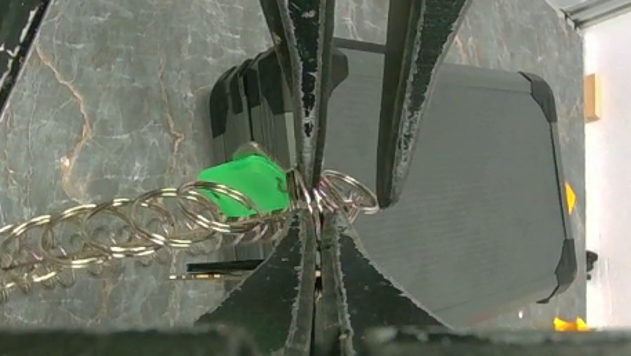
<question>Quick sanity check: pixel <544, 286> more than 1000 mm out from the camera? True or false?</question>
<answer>False.</answer>
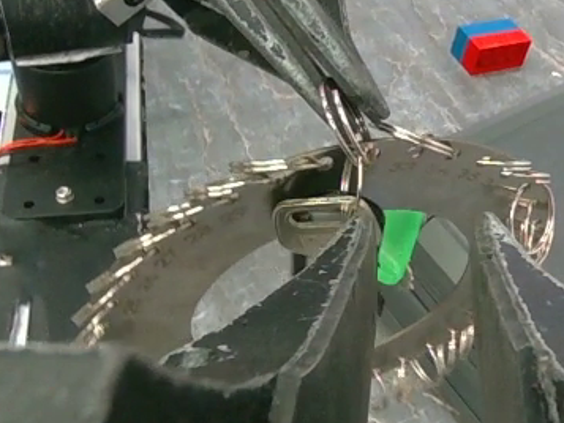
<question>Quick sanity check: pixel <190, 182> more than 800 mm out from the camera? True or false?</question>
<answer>False.</answer>
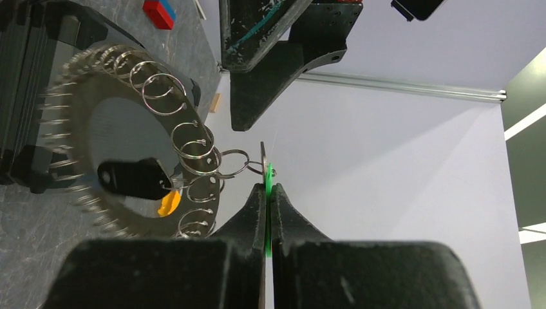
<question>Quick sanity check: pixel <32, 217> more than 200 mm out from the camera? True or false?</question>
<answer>True.</answer>
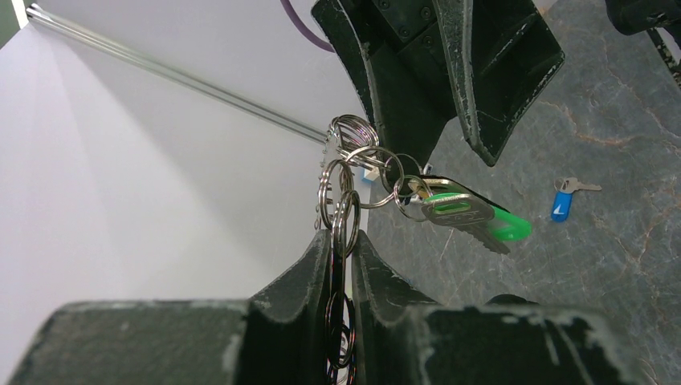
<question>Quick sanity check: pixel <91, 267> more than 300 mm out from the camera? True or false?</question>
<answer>True.</answer>
